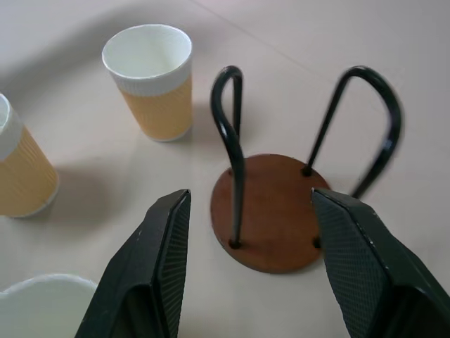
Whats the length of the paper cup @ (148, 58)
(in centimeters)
It measures roughly 9.9 centimeters.
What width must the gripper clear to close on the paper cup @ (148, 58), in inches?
2.4 inches, roughly.
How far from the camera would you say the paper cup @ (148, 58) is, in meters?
Somewhere near 0.266 meters.
